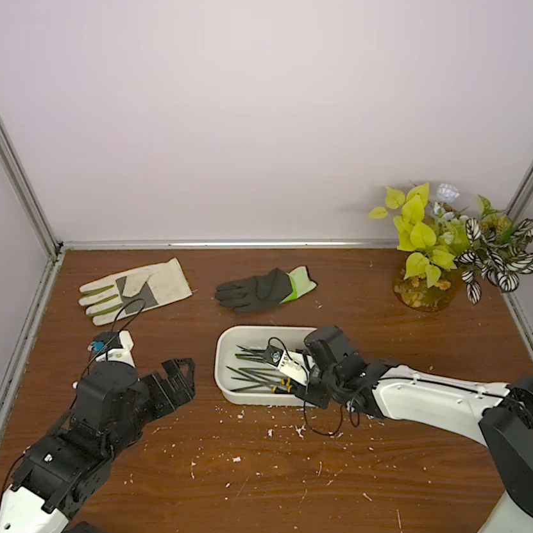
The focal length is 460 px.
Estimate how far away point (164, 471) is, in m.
0.864
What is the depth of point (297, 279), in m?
1.156
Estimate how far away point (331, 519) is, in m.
0.817
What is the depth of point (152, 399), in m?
0.662
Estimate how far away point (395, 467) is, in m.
0.873
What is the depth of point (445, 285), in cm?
102.4
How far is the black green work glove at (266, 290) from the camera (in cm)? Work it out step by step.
Edges: (220, 301), (313, 278)
Actual size ≈ 24.1 cm
Size in the image = sqrt((313 - 220)^2 + (301 - 278)^2) = 96 px
Depth = focal length * actual size / size in the image = 460 * 24.1 / 96 = 115.5 cm
